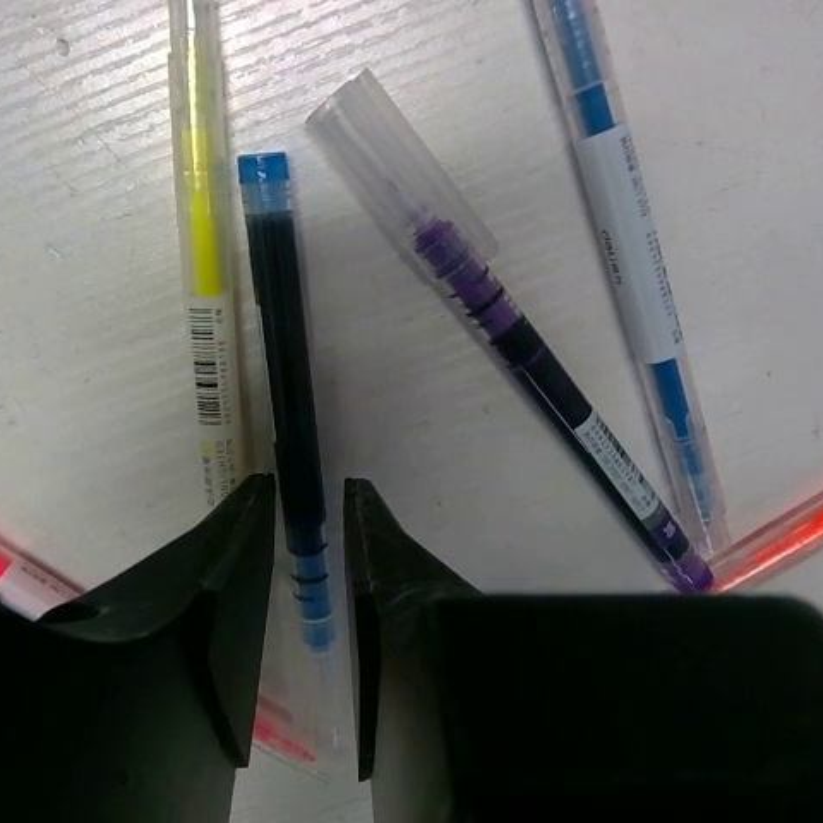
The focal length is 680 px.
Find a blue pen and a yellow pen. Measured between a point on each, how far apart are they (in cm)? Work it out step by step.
Blue pen: at (571, 30), depth ≈ 12.3 cm
Yellow pen: at (198, 115), depth ≈ 12.6 cm
Offset in the image plane ≈ 7.1 cm
Depth offset = 12.6 − 12.3 = 0.3 cm
Distance = √(offset in the image plane² + depth offset²) = √(7.1² + 0.3²) = 7.1 cm
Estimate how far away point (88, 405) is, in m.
0.145
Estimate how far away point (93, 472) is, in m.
0.151
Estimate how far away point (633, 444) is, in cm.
15.5
